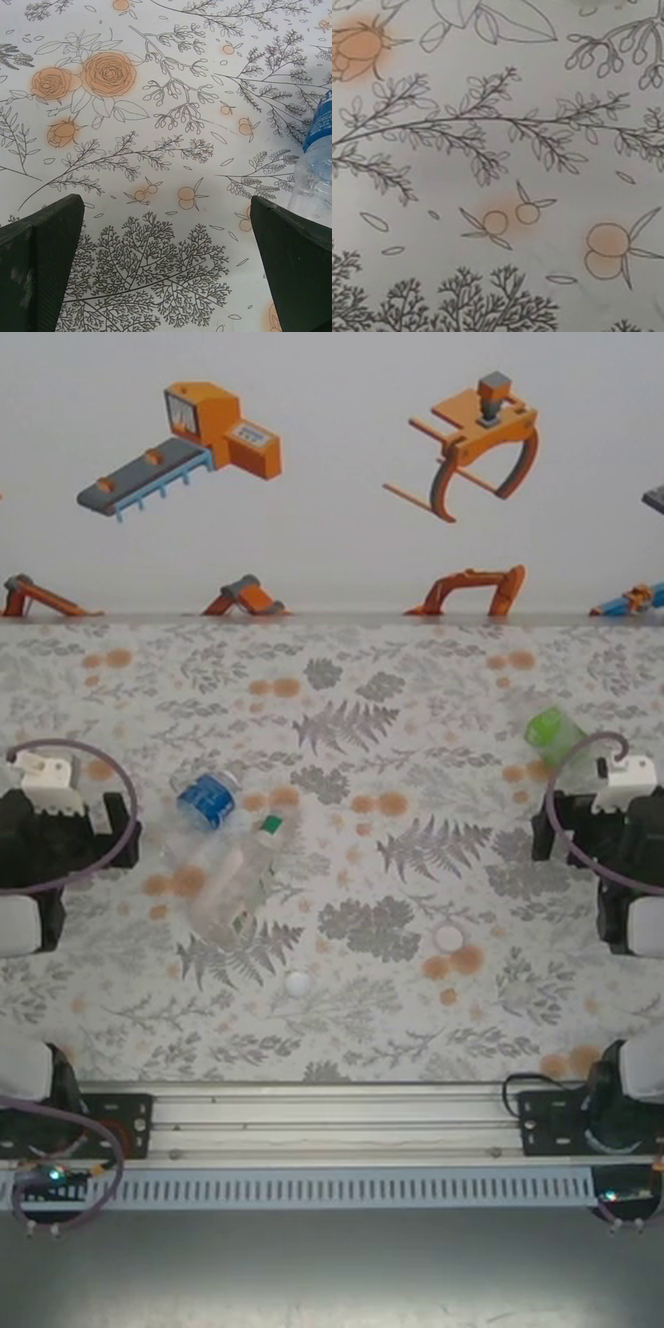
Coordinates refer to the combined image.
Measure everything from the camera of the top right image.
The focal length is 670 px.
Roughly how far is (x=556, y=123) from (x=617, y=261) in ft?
0.136

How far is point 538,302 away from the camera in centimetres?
17.6

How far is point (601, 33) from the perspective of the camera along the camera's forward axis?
193mm

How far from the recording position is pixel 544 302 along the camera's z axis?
176mm

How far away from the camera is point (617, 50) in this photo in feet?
0.628

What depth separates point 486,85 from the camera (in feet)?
0.631

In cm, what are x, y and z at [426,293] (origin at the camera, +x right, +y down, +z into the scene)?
(-1.9, 3.4, 17.9)

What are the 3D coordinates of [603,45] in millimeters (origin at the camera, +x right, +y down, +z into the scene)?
(31, -35, 192)

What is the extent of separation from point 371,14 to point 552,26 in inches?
2.15

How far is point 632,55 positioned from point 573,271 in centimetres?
6.4

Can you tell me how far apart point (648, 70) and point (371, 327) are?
103 mm

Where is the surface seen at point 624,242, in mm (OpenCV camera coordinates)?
(33, 20, 177)

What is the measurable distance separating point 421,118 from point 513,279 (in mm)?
52

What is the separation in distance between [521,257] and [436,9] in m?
0.078

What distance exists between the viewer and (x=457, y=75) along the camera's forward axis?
194 millimetres

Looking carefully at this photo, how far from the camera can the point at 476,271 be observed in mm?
179

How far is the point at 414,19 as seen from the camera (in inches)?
7.86

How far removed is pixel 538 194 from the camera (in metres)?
0.183
